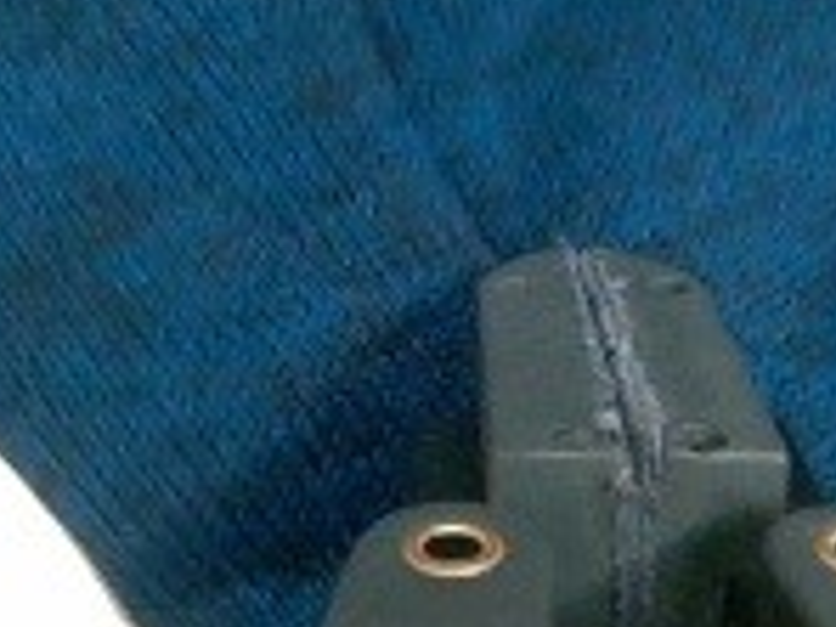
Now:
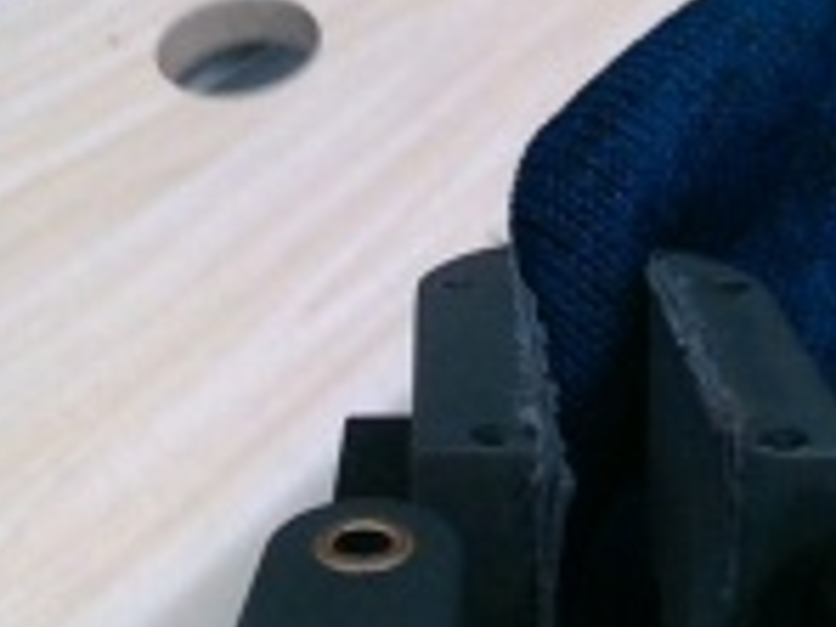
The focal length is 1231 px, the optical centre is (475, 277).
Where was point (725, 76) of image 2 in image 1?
moved
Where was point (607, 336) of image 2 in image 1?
moved
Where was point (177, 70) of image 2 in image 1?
out of view
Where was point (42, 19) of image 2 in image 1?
out of view
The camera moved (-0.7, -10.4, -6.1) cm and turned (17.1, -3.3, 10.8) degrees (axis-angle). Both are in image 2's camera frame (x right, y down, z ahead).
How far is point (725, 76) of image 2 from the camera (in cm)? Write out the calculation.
In image 1: it moved, so can't triangulate
Estimated depth ≈ 9.9 cm
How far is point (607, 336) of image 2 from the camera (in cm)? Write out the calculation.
In image 1: it moved, so can't triangulate
Estimated depth ≈ 9.5 cm
